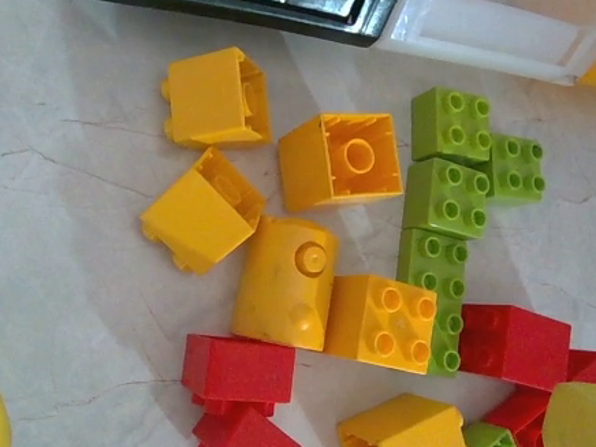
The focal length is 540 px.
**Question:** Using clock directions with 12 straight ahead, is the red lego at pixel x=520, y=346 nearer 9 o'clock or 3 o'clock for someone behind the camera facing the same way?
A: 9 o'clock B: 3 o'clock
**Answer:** B

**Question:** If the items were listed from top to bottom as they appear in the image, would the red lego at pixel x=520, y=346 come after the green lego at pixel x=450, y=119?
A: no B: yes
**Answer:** B

